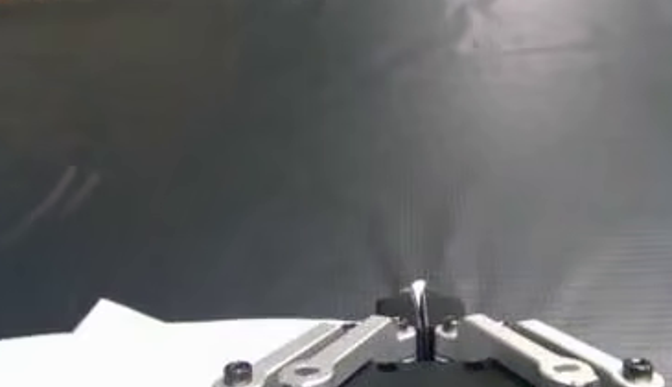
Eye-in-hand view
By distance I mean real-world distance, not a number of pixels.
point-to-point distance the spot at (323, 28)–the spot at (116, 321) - 24.5 cm
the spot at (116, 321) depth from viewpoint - 25.4 cm
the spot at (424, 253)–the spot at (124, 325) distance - 12.5 cm
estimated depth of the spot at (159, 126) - 36.2 cm
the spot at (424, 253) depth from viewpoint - 25.7 cm
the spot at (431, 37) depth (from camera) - 38.5 cm
